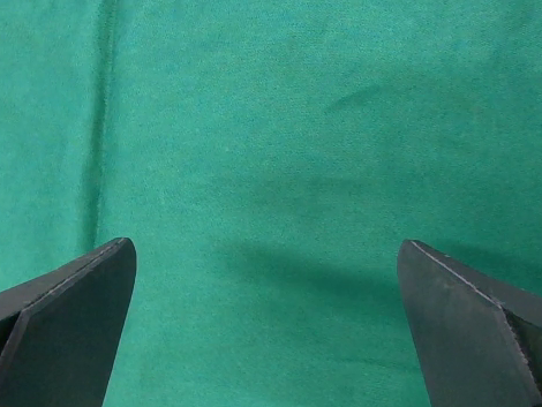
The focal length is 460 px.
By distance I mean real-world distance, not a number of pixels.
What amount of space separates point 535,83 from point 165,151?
0.528ft

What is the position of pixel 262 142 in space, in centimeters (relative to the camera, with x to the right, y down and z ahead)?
(-0.4, -2.8, 20.4)

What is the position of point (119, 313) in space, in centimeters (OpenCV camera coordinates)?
(-4.5, 3.2, 13.5)

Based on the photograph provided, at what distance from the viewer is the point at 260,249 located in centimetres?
20.9

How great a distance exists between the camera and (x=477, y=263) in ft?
0.603

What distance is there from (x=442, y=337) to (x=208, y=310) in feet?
0.431

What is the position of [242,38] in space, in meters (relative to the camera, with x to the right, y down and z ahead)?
(-0.013, -0.075, 0.203)

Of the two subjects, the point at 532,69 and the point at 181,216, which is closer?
the point at 532,69

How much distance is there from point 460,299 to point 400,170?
0.097m

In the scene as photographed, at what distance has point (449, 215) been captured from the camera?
0.185 m

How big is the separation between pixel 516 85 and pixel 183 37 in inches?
5.70

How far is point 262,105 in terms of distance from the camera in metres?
0.203

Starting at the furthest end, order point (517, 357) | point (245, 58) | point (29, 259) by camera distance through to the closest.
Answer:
point (29, 259)
point (245, 58)
point (517, 357)

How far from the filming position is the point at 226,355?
219mm

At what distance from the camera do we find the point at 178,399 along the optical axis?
22.8 centimetres

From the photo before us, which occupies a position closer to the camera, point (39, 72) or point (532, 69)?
point (532, 69)

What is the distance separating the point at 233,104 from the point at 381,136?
0.222 feet

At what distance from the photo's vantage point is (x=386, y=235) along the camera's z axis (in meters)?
0.193

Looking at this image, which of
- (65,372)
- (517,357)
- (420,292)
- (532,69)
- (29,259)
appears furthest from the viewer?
(29,259)

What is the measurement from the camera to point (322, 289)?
7.98 inches

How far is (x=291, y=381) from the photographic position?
211mm

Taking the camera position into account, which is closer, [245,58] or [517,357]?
[517,357]

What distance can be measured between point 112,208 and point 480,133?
0.173 m
